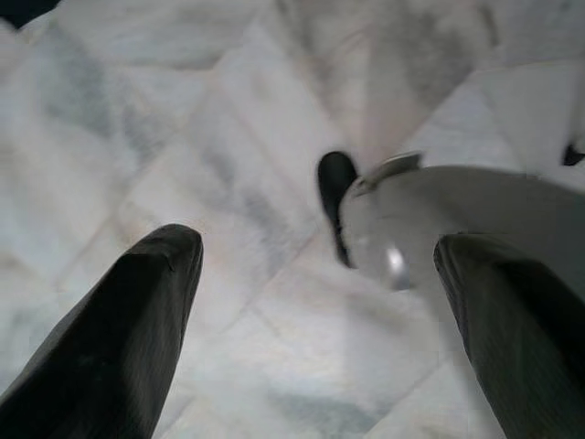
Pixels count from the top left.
What depth would a depth sensor at the camera report for the point at (198, 155) (inches)? Tell me briefly. Answer: From the viewpoint of this photo, the point at (198, 155) is 24.1 inches away.
I need to know: is the point at (26, 37) over 13 inches from the camera? Answer: Yes.
What distance separates the point at (323, 268) from the point at (467, 349) (inches)? Tell me briefly. Answer: The estimated distance from the point at (467, 349) to the point at (323, 268) is 21.5 inches.
i need the depth for the point at (467, 349)
Use inches. Tell me briefly. Answer: The point at (467, 349) lies at roughly 3.5 inches from the camera.
Guess how far the point at (323, 268) is from the lens. Use inches. Tell me briefly. Answer: Relative to the camera, the point at (323, 268) sits at a depth of 24.9 inches.
